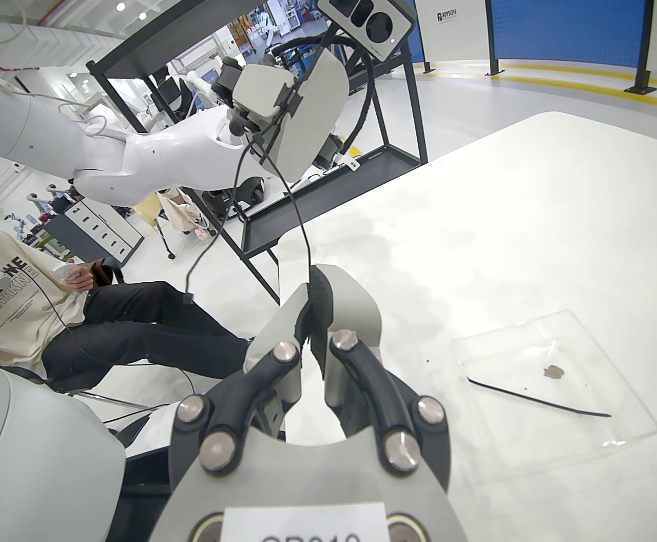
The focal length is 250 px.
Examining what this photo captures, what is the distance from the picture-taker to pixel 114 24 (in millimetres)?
3019

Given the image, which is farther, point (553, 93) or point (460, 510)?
point (553, 93)

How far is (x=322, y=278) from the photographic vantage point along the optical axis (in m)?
0.10

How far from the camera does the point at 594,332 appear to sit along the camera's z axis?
19.7 centimetres

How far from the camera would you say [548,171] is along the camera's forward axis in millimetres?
345

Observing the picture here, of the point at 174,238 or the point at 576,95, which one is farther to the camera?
the point at 174,238

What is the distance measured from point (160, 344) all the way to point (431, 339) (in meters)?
0.80

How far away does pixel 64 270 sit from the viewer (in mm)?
768

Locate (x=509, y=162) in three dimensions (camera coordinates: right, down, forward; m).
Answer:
(0.297, -0.149, 0.388)

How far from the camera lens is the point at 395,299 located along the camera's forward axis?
298mm

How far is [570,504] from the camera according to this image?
5.31 inches

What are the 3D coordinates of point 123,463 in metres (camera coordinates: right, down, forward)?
(-0.274, 0.286, 0.321)

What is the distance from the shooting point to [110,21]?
2.96 meters

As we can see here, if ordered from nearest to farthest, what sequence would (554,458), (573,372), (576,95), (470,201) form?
(554,458) → (573,372) → (470,201) → (576,95)

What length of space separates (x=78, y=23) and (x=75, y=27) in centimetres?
7.6

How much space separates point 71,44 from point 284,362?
15.602ft

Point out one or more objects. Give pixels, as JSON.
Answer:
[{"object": "black zip tie", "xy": [304, 233]}]

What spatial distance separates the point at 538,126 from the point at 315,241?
17.66 inches
